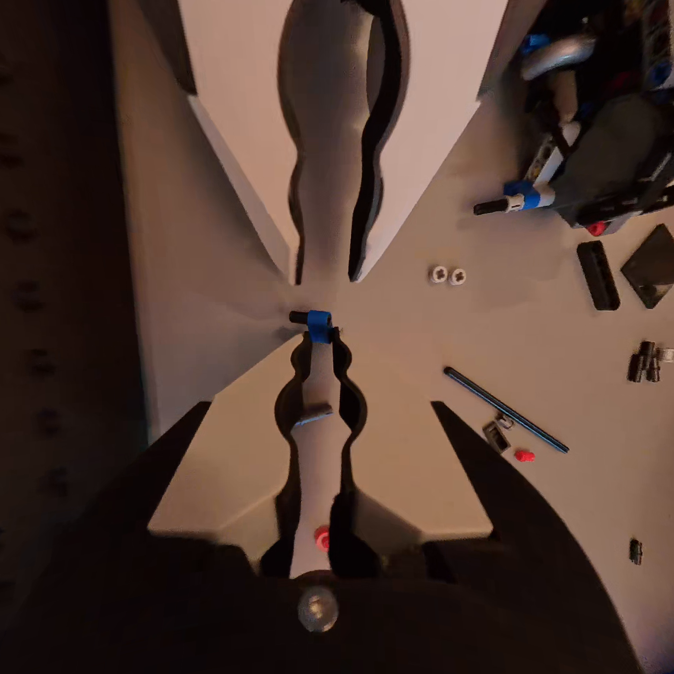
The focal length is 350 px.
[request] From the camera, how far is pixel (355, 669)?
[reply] 40 mm
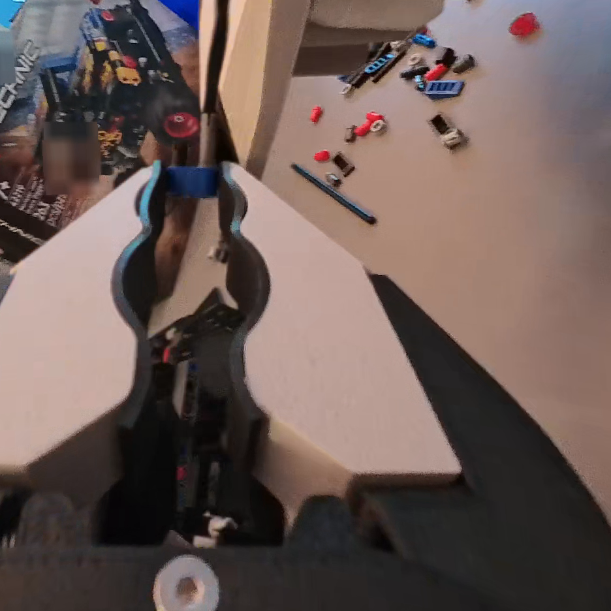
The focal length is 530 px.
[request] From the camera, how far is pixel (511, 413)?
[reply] 80 mm
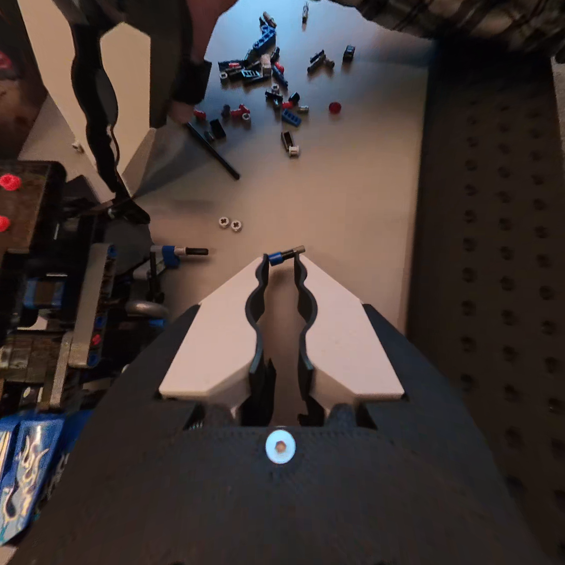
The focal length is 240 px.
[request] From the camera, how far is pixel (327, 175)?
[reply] 195 mm
